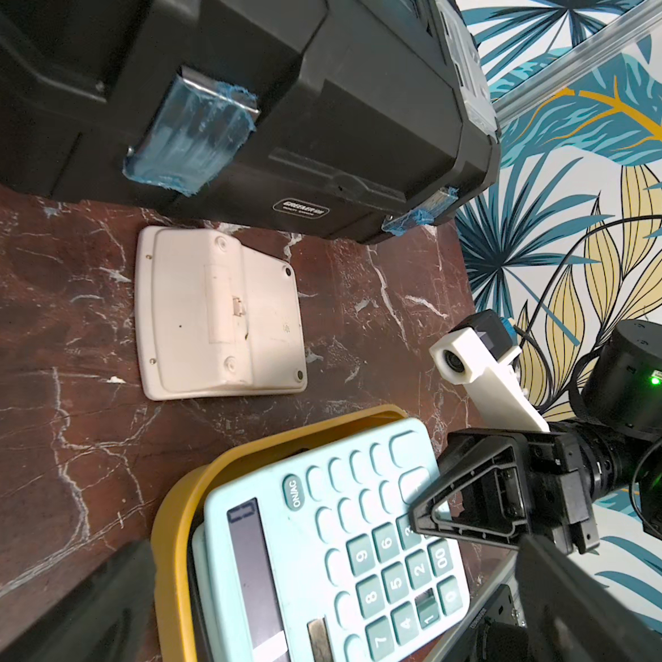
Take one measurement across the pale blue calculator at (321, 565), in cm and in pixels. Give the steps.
Physical size ≈ 13.5 cm
Opposite edges: (200, 597), (430, 537)
Apparent size = √((430 − 200)² + (597 − 537)²) = 238 px
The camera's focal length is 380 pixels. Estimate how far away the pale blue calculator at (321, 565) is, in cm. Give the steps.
Distance from the camera = focal length × physical size ÷ apparent size = 380 × 13.5 ÷ 238 = 21.6 cm
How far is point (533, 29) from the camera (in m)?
0.62
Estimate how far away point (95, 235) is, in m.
0.26
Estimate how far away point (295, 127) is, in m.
0.22
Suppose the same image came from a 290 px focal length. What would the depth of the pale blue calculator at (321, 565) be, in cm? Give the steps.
Distance from the camera = focal length × physical size ÷ apparent size = 290 × 13.5 ÷ 238 = 16.4 cm
